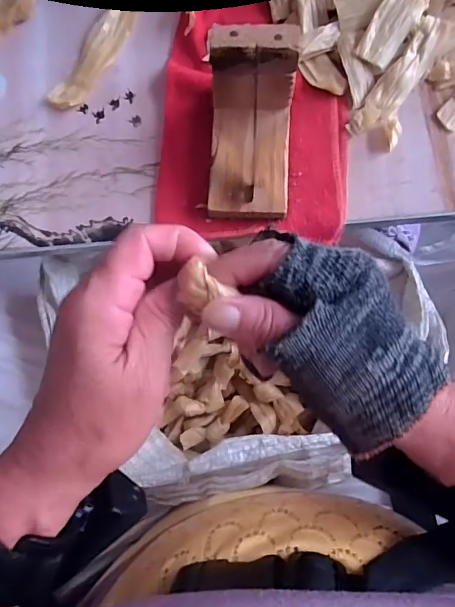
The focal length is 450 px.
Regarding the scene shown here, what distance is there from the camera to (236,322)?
196mm

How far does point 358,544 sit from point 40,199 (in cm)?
33.3

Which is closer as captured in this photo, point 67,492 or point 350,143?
point 67,492

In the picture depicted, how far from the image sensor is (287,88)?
331mm

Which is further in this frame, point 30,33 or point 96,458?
point 30,33

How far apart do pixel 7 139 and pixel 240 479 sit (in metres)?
0.34

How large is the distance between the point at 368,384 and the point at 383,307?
0.117 ft

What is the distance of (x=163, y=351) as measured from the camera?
0.661 feet

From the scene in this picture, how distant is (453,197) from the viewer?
357mm

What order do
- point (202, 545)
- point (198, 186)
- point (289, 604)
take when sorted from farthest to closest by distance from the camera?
point (198, 186) → point (202, 545) → point (289, 604)

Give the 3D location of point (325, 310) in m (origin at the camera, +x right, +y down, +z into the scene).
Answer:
(0.041, 0.003, 0.189)

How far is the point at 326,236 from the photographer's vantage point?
0.35 metres

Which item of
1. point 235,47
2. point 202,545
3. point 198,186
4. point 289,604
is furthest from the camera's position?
point 198,186

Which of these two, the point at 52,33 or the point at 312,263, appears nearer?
the point at 312,263

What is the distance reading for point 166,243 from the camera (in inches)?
8.21

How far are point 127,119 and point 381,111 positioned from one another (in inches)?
8.20

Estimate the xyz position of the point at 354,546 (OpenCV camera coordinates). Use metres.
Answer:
(0.070, 0.133, 0.247)

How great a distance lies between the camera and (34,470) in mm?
192

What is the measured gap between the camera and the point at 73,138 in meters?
0.38

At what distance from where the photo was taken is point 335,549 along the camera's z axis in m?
0.24

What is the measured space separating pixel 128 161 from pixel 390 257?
0.24 meters

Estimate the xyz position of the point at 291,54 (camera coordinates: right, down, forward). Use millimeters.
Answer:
(42, -166, 299)

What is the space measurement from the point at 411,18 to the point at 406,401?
327 mm
